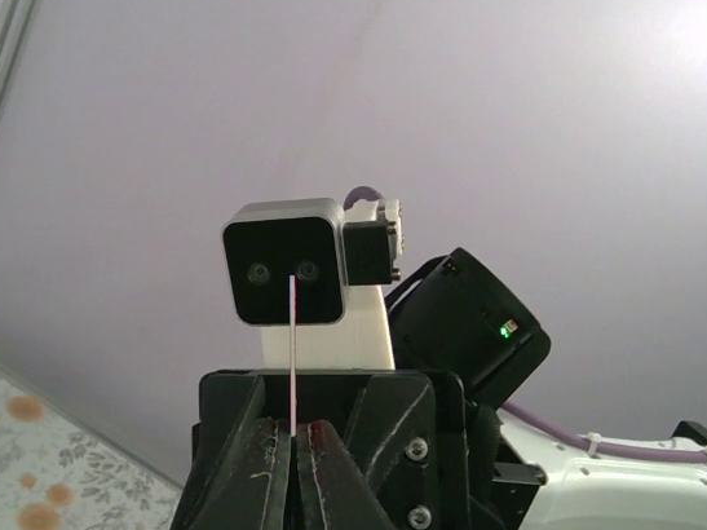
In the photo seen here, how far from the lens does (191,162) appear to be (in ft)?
2.29

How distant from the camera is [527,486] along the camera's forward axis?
30.0 cm

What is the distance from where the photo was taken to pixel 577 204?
2.173 feet

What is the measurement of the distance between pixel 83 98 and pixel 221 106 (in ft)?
0.64

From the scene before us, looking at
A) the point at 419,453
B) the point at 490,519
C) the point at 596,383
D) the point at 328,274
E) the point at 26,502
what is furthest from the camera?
the point at 596,383

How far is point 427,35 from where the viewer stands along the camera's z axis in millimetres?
641

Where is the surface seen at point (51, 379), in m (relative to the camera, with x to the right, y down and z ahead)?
(-0.446, 0.169, 0.778)

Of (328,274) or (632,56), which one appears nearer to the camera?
(328,274)

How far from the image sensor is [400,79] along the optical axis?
2.144 feet

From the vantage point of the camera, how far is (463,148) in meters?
0.66

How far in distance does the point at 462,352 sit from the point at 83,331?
0.66m

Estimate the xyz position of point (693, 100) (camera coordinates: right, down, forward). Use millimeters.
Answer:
(356, -175, 631)

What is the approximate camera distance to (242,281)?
0.667 feet

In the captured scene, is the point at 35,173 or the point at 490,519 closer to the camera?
the point at 490,519

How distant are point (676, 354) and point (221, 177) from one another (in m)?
0.57

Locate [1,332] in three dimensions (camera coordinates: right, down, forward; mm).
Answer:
(-523, 102, 773)

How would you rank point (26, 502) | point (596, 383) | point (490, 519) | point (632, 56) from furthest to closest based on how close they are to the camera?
point (596, 383), point (632, 56), point (26, 502), point (490, 519)

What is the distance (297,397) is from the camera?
0.649 ft

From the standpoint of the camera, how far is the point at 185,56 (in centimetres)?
67.1

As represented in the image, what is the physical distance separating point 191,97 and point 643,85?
1.686ft

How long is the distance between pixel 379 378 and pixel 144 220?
2.008ft

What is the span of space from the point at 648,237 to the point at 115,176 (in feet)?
2.13
